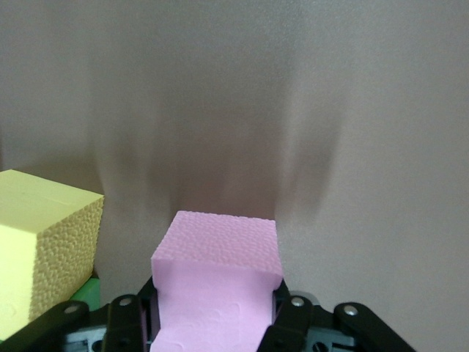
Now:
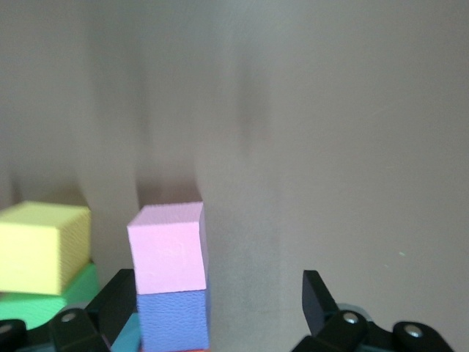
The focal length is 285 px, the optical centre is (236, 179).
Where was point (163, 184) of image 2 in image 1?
[224, 178]
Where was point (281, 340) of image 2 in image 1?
out of view
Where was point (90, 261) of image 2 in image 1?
[94, 275]
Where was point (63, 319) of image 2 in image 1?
on the gripper
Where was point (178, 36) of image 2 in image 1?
out of view
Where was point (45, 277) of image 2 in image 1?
[6, 313]
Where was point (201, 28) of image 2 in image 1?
out of view
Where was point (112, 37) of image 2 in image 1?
out of view
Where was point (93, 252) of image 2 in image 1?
[99, 261]
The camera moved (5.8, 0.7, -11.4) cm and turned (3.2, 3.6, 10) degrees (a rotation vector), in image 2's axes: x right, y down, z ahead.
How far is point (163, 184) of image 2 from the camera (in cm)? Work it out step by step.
In image 1: (224, 178)
Lens distortion: small
With the camera's turn undone = (224, 178) rotated by (-3.2, -3.6, -10) degrees = (207, 198)
Disparity in x = 207 - 163 = 44 px
Pixels from centre = 207 - 236 = -29 px
Depth = (focal length * move right - pixels from centre * move ahead) / disparity = (285 * 5.8 - (-29) * (-11.4)) / 44 = (1653 - 330.6) / 44 = 1322.4 / 44 = 30.1 cm
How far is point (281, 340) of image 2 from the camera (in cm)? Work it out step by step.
In image 1: out of view, so can't triangulate
Estimated depth ~ 33.1 cm
